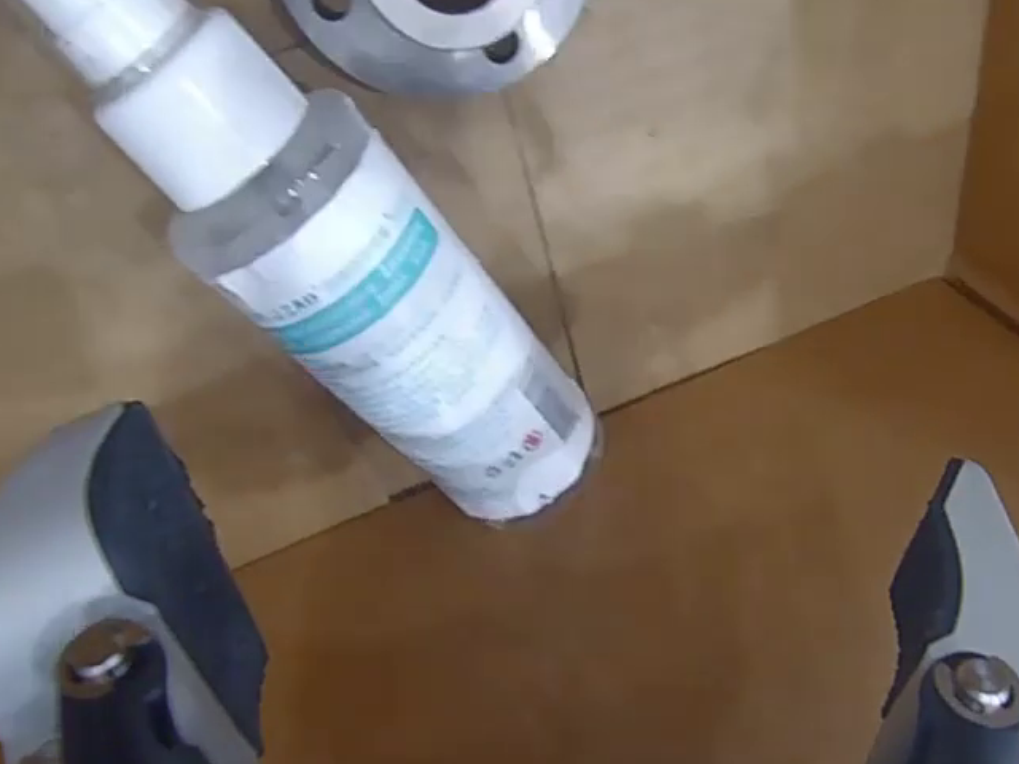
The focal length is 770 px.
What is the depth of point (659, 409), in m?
0.21
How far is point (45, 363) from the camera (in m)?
0.15
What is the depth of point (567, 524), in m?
0.19
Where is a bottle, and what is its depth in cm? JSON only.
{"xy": [298, 204], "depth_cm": 11.7}
